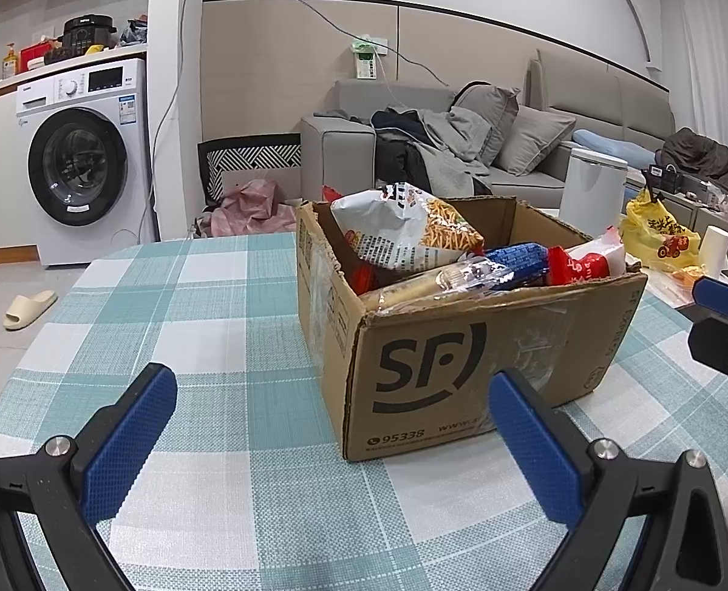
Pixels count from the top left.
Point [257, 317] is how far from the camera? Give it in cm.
32.7cm
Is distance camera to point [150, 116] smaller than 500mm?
no
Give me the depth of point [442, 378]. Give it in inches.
6.9in
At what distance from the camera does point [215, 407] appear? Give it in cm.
23.0cm
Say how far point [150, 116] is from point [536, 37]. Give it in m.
2.245m
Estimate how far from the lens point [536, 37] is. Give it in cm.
176.7cm
